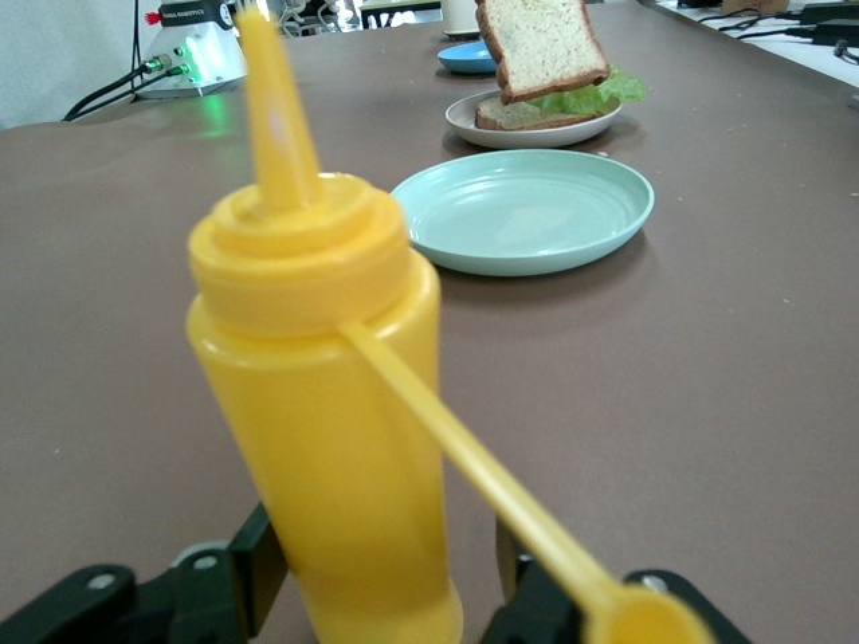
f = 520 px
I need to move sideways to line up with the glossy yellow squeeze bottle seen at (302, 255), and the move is 1 centimeter to the left.
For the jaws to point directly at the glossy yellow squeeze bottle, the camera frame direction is up.
